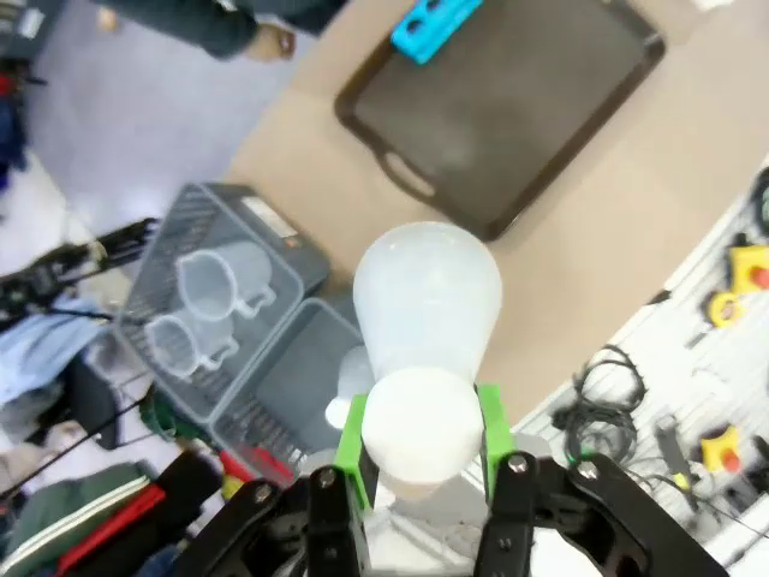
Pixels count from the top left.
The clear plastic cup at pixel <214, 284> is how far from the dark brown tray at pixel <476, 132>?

Around 445 millimetres

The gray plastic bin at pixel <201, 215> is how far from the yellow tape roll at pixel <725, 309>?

Around 877 millimetres

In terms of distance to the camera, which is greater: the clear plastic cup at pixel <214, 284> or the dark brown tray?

The clear plastic cup

